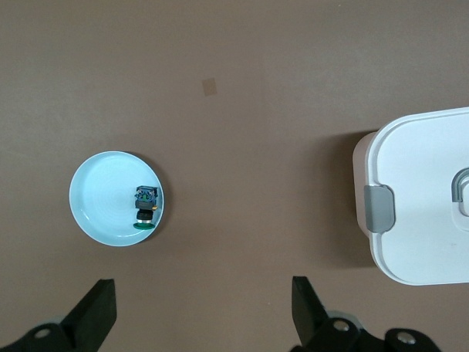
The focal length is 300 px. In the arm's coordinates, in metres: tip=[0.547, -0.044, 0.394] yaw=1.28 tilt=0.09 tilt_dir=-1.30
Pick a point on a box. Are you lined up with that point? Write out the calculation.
Box: pixel (423, 197)
Where the gripper would land: (235, 174)
Offset right in the picture ≈ 0.254 m
Offset up in the picture ≈ -0.009 m
Picture right, in the arm's axes = (cos(yaw), sin(yaw)) = (cos(1.28), sin(1.28)) = (0.287, 0.958)
Picture up, in the arm's axes = (-sin(yaw), cos(yaw)) = (-0.958, 0.287)
Move = offset right × picture right + offset up × picture up = 0.254 × (0.287, 0.958) + (-0.009) × (-0.958, 0.287) = (0.082, 0.241) m
New position = tip + move = (0.547, -0.044) + (0.082, 0.241) = (0.629, 0.197) m
Length of the move = √(0.082² + 0.241²) = 0.255 m
Lined up (within 0.02 m)? 0.255 ≥ 0.02, so no
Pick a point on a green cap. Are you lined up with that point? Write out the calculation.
Green cap: pixel (143, 226)
Where the gripper would land: (235, 174)
Offset right in the picture ≈ -0.168 m
Offset up in the picture ≈ -0.091 m
Picture right, in the arm's axes = (cos(yaw), sin(yaw)) = (cos(1.28), sin(1.28)) = (0.287, 0.958)
Picture up, in the arm's axes = (-sin(yaw), cos(yaw)) = (-0.958, 0.287)
Move = offset right × picture right + offset up × picture up = -0.168 × (0.287, 0.958) + (-0.091) × (-0.958, 0.287) = (0.039, -0.187) m
New position = tip + move = (0.547, -0.044) + (0.039, -0.187) = (0.586, -0.231) m
Length of the move = √(0.039² + (-0.187)²) = 0.191 m
Lined up (within 0.02 m)? 0.191 ≥ 0.02, so no
